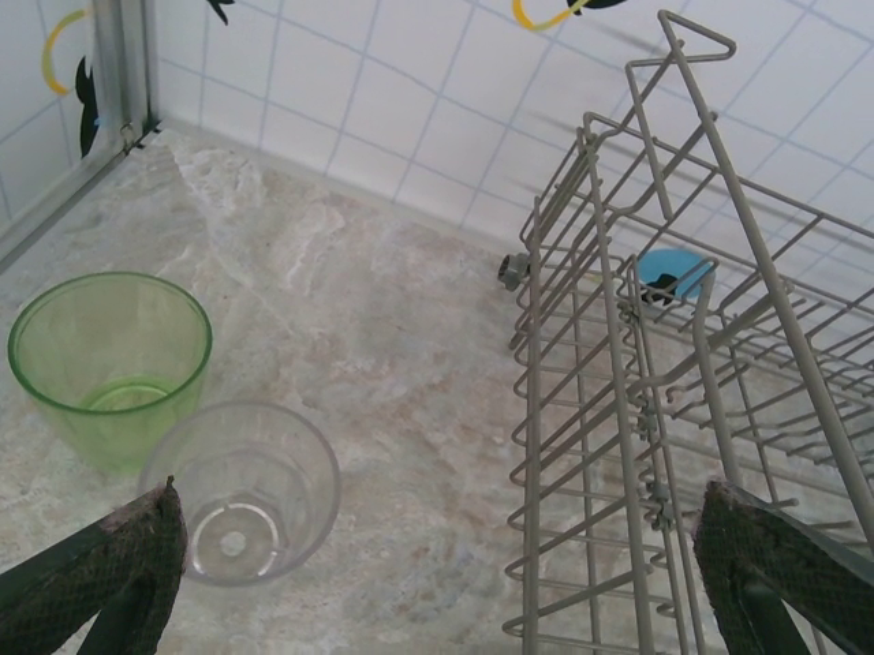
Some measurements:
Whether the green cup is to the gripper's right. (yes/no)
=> no
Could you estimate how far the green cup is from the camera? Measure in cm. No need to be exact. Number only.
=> 31
